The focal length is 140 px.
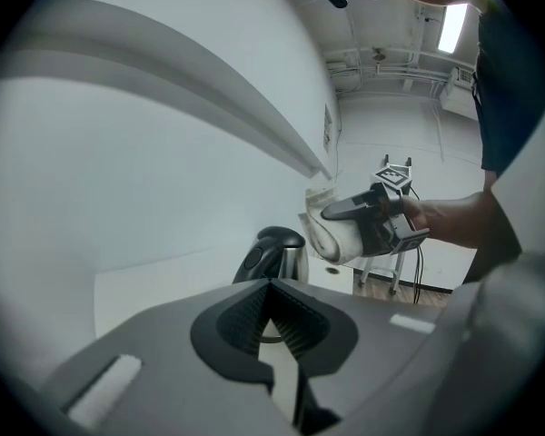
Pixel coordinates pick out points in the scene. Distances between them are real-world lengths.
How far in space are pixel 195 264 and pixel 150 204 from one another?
0.261 m

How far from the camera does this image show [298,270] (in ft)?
0.703

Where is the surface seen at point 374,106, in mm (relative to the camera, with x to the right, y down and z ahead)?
(1666, -1804, 1512)

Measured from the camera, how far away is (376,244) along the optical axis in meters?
0.203

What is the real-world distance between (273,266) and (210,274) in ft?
1.089

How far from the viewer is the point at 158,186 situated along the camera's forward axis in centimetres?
36.7

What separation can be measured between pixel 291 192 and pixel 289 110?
26.15 inches

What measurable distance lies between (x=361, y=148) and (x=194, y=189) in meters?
2.316

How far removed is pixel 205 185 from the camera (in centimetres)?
51.7

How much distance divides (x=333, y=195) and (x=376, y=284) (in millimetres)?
2302

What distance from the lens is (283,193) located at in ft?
3.505

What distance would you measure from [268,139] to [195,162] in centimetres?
49.6

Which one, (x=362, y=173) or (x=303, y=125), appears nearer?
(x=303, y=125)

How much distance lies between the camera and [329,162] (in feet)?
5.148

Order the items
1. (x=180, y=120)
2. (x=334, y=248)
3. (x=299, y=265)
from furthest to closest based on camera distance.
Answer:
(x=180, y=120)
(x=299, y=265)
(x=334, y=248)

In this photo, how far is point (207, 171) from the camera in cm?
50.8

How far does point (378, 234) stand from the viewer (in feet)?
0.653

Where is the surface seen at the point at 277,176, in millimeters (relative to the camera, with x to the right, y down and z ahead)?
(35, -294, 943)

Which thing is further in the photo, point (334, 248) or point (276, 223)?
point (276, 223)

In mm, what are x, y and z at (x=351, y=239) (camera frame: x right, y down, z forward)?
(123, 34, 196)

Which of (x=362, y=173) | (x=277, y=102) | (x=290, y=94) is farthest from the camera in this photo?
(x=362, y=173)

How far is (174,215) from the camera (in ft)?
1.433

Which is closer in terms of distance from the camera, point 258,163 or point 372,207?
point 372,207
